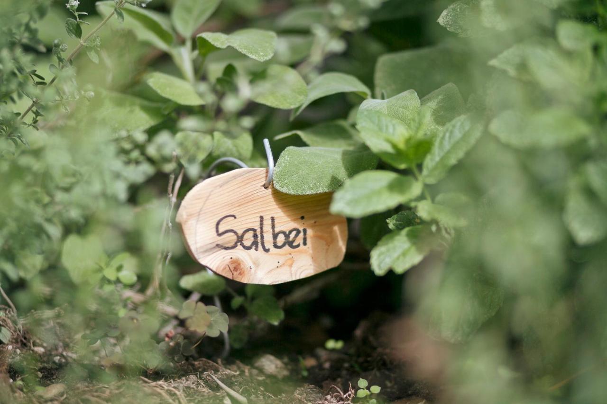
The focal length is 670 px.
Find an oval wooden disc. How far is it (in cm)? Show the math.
Pixel: (260, 228)
Opposite edges: (178, 213), (344, 246)
Span in pixels = sqrt((344 - 178)^2 + (246 - 213)^2) = 169 px
Physical span ≈ 8.5 cm
Distance from the camera = focal length * physical span / span in pixels = 670 * 8.5 / 169 = 33.7 cm
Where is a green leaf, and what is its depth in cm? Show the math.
Pixel: (540, 129)
Opposite edges: (489, 129), (591, 127)
Span in pixels = sqrt((591 - 489)^2 + (129 - 127)^2) = 102 px
Physical span ≈ 4.0 cm
Distance from the camera = focal length * physical span / span in pixels = 670 * 4.0 / 102 = 26.3 cm
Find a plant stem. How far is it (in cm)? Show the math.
Pixel: (165, 233)
Opposite edges: (151, 294), (182, 168)
Span in pixels = sqrt((182 - 151)^2 + (294 - 168)^2) = 130 px
Physical span ≈ 6.9 cm
Distance from the camera = focal length * physical span / span in pixels = 670 * 6.9 / 130 = 35.6 cm
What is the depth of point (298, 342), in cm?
41.8
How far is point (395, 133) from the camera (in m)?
0.296
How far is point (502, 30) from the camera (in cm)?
30.4
